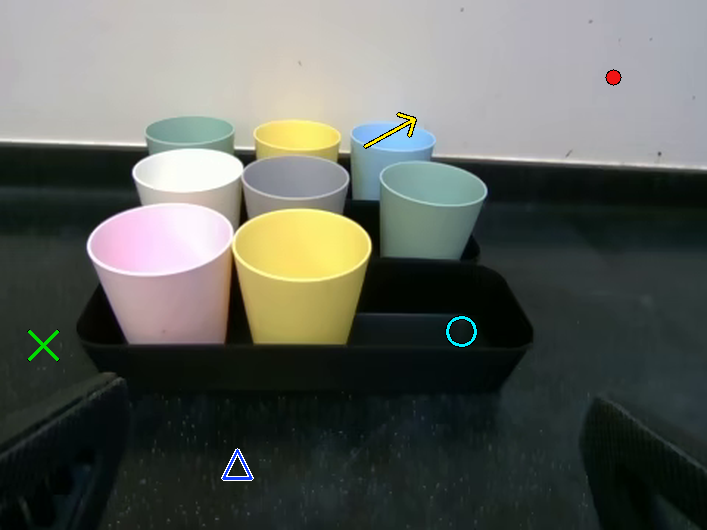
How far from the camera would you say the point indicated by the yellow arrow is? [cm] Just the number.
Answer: 47.2
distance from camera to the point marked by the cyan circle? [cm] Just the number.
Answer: 34.3
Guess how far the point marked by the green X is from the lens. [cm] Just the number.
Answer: 29.7
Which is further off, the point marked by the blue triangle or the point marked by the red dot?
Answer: point marked by the red dot
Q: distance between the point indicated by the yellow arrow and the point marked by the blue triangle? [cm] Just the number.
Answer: 35.7
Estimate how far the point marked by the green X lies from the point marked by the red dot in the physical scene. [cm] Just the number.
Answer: 54.3
